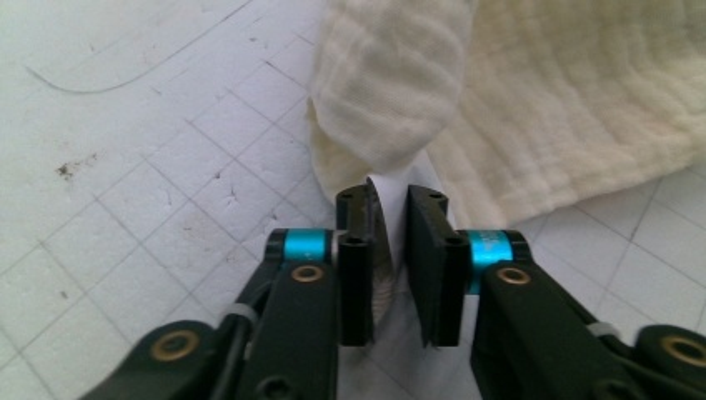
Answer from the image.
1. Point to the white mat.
(125,109)
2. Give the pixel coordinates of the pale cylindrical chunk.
not in view
